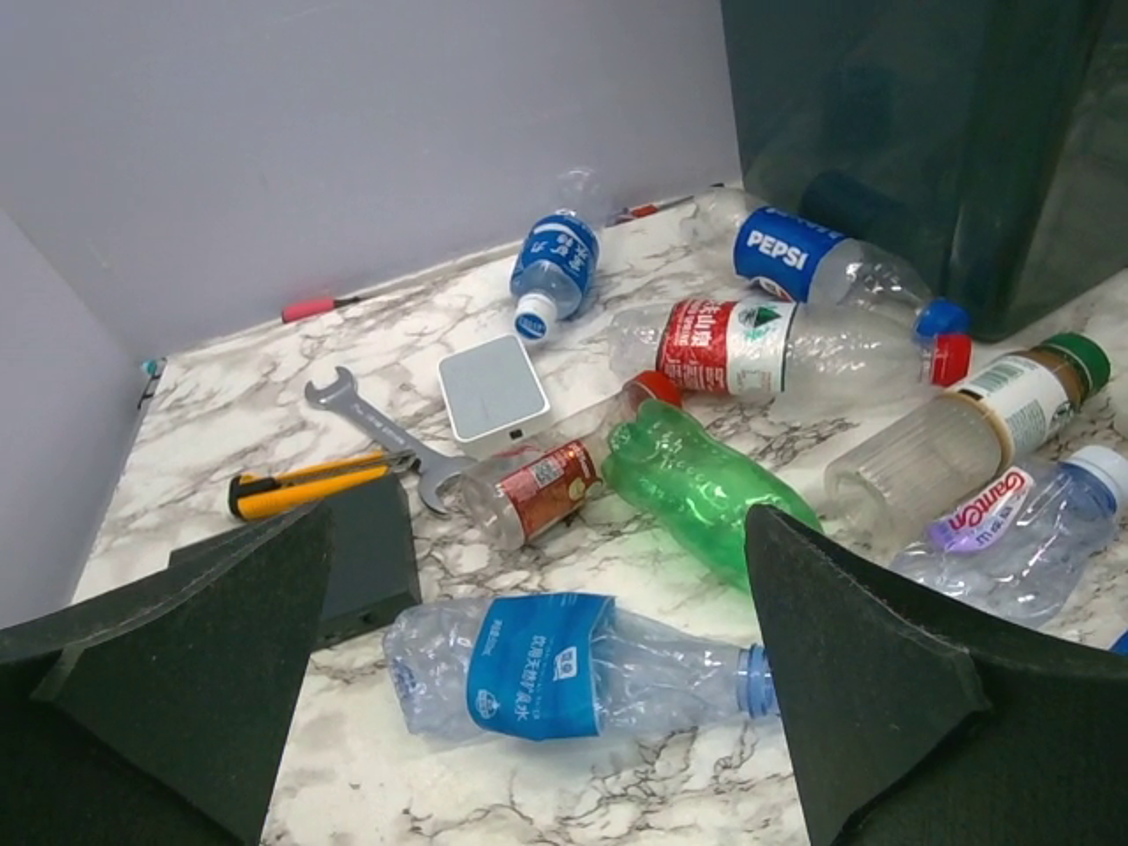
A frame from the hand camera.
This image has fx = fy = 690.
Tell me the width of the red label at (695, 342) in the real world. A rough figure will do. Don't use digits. Four centimetres
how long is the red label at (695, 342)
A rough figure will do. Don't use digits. Six centimetres
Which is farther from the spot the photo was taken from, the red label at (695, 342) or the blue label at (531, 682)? The red label
